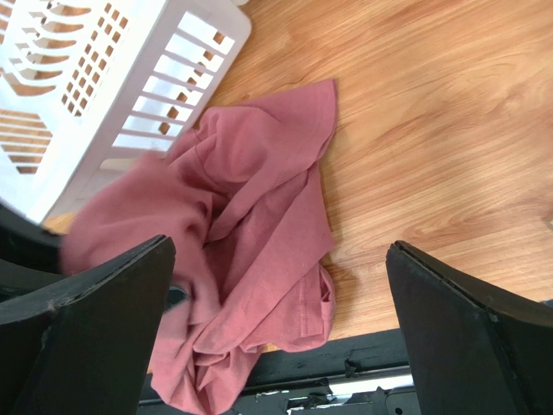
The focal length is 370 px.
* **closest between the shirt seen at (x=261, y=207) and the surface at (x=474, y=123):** the surface at (x=474, y=123)
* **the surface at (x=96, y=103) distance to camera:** 28.2cm
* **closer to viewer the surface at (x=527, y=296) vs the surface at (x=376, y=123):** the surface at (x=527, y=296)
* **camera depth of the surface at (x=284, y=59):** 36.9cm
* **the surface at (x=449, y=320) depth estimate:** 9.3cm
